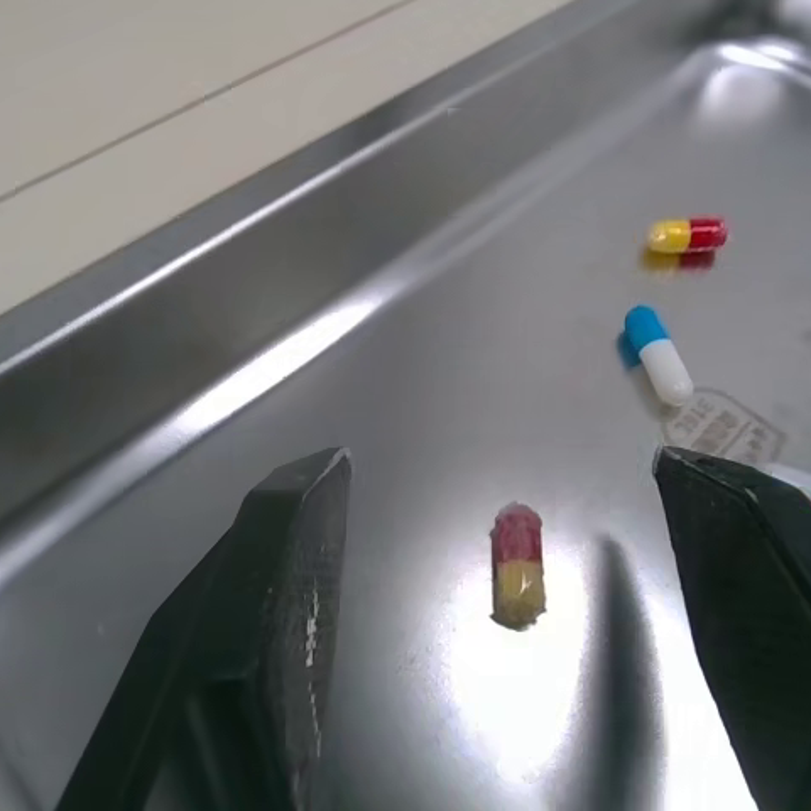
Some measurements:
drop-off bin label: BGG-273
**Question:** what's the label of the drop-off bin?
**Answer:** BGG-273

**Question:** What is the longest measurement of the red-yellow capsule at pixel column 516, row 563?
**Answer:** About 2.2 centimetres

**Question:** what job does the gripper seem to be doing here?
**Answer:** probably picking up capsules

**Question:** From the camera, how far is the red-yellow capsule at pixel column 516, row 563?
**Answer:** About 11.3 centimetres

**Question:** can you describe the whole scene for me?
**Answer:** a few colorful capsules lie scattered on a shiny metal surface that looks like a tray or sink, with bright light reflecting off it. two dark gripper fingers reach in from the bottom corners, with one of the capsules between them. a plain cream-colored surface runs along the upper left.

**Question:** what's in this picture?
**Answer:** a dark two-fingered gripper is held over a shiny metal surface with a few two-tone capsules lying on it.

